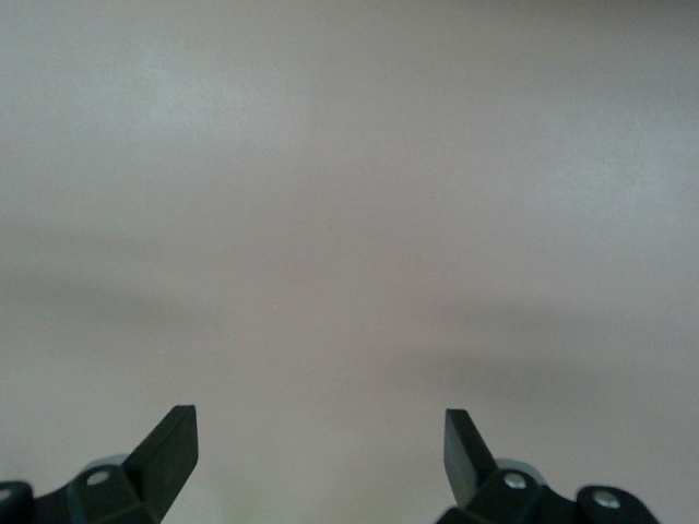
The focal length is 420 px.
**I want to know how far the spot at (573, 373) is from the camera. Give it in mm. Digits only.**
546

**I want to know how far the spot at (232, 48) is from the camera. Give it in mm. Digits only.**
488

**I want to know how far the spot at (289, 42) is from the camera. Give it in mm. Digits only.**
484

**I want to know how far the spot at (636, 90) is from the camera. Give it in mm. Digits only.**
480

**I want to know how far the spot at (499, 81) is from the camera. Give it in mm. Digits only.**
484

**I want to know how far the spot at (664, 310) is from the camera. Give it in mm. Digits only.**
525

